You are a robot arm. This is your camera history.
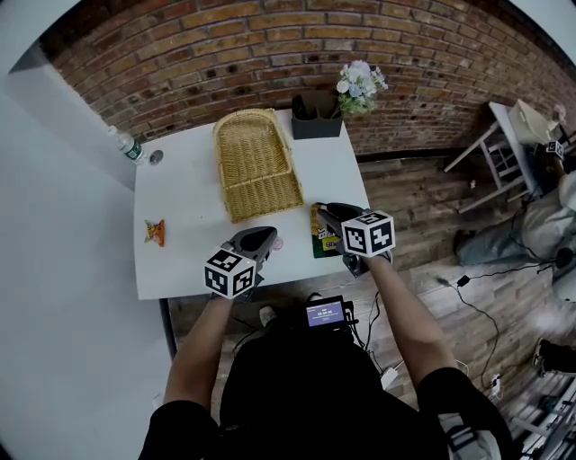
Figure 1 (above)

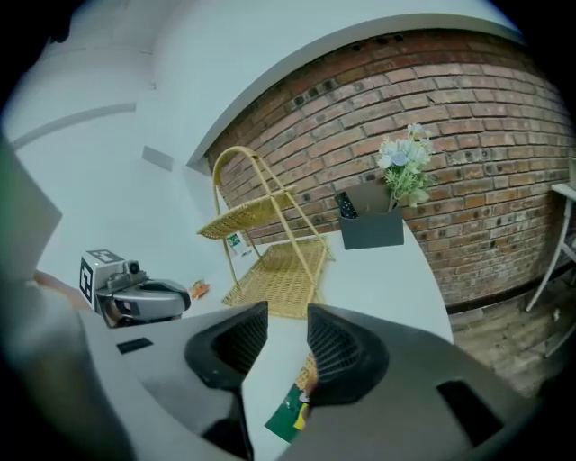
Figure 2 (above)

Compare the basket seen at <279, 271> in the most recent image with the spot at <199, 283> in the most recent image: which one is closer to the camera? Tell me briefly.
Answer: The basket seen at <279, 271> in the most recent image is closer to the camera.
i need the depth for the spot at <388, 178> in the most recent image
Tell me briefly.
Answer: Roughly 26.7 cm from the viewpoint.
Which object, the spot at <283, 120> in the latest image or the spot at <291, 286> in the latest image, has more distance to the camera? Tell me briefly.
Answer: The more distant is the spot at <283, 120> in the latest image.
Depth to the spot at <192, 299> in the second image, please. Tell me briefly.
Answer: Maybe 45.9 cm.
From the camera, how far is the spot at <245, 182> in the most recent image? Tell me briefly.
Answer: The depth is 74.8 cm.
